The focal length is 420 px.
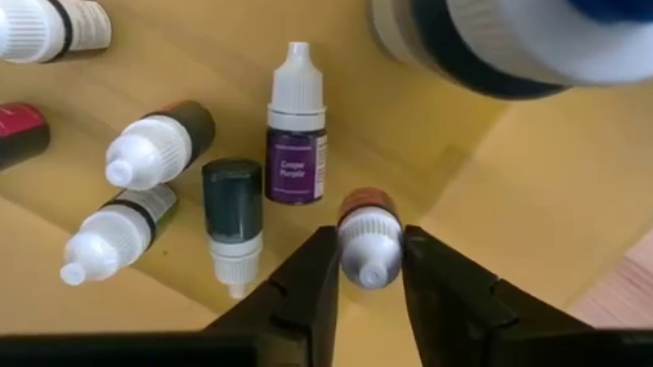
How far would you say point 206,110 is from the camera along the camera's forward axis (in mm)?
137

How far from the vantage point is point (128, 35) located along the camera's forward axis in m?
0.131

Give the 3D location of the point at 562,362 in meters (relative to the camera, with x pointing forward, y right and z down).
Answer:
(0.043, 0.024, 0.019)

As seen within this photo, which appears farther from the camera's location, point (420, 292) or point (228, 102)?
point (228, 102)

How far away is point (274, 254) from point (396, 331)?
2.21 inches

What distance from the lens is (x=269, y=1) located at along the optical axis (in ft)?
0.414

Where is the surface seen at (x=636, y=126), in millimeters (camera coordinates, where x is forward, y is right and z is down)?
(133, 102, -19)

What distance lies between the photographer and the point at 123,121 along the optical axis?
0.459 ft

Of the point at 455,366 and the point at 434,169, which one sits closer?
the point at 455,366

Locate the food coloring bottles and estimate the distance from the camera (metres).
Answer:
(147,150), 0.109 metres

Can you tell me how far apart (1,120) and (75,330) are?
0.090 m

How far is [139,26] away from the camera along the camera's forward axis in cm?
13.0

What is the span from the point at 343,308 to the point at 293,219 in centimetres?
4.1

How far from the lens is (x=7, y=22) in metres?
0.093

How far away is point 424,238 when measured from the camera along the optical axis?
95 mm

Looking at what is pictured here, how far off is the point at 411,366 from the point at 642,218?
0.330 feet

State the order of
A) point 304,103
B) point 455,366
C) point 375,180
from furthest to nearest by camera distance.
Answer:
point 375,180, point 304,103, point 455,366

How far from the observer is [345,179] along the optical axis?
0.144 m
